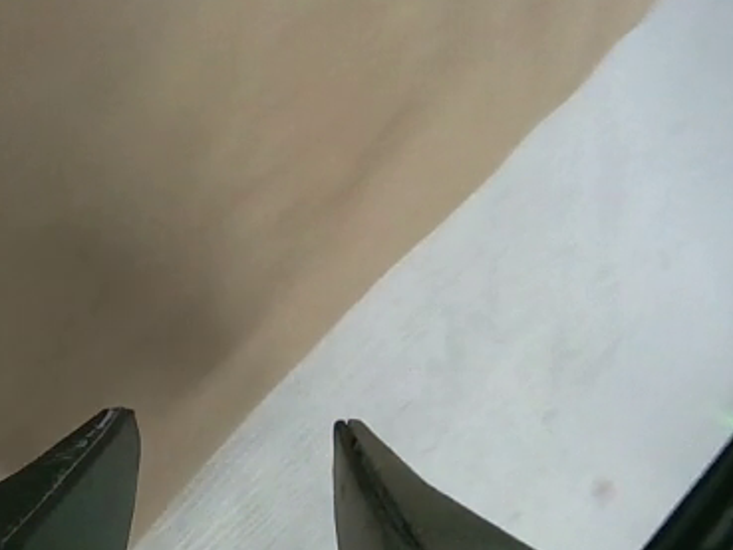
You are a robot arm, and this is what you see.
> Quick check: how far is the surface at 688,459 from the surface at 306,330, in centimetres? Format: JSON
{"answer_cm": 23.9}
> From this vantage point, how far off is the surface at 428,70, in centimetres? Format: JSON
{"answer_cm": 22.3}
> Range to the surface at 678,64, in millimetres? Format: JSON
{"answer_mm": 296}
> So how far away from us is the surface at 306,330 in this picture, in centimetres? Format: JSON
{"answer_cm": 21.5}
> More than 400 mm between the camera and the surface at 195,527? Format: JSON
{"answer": false}
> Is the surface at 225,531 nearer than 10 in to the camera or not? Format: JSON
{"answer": true}
